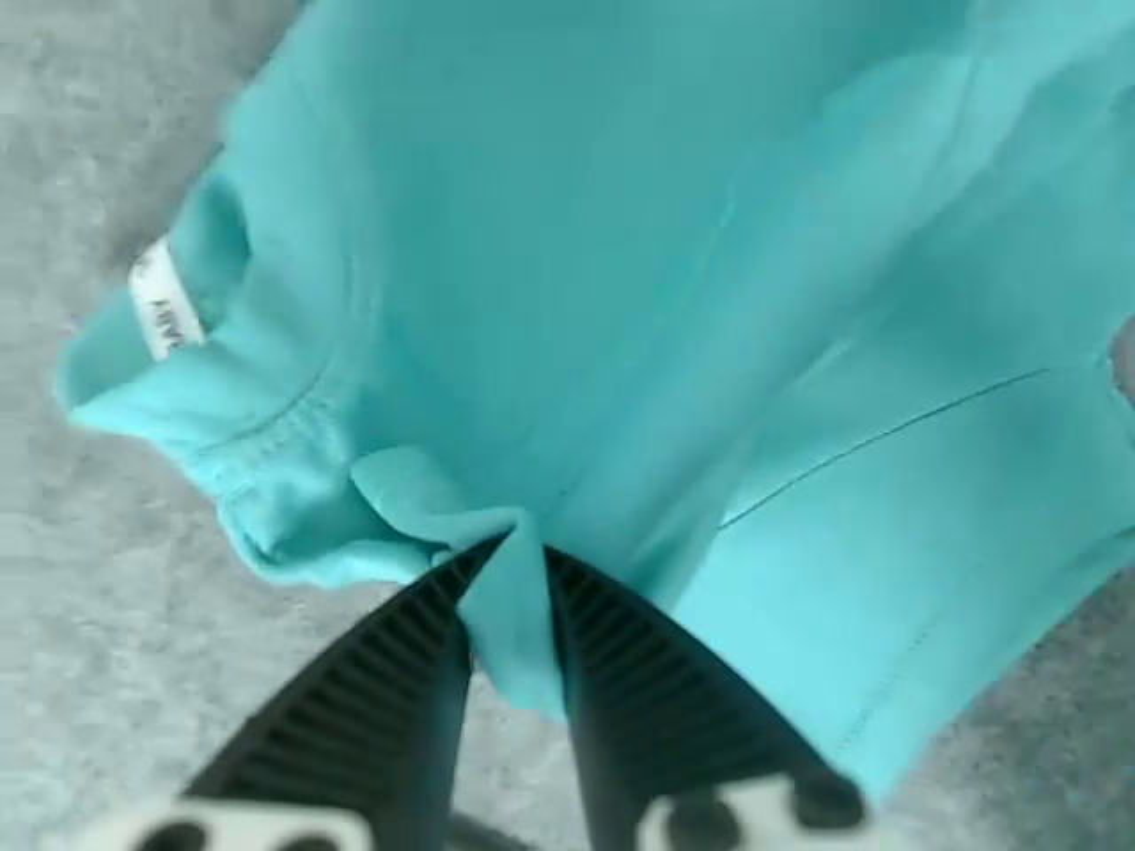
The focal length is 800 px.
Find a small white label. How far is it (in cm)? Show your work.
Position in the image: (165, 296)
Opposite edges: (136, 308), (184, 289)
Span in the image = sqrt((184 - 136)^2 + (308 - 289)^2) = 52 px
Actual span: about 1.0 cm
Distance from the camera = focal length * actual span / span in the image = 800 * 1.0 / 52 = 15.4 cm
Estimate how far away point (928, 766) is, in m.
0.221
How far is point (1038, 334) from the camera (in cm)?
16.7
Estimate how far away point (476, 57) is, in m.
0.153
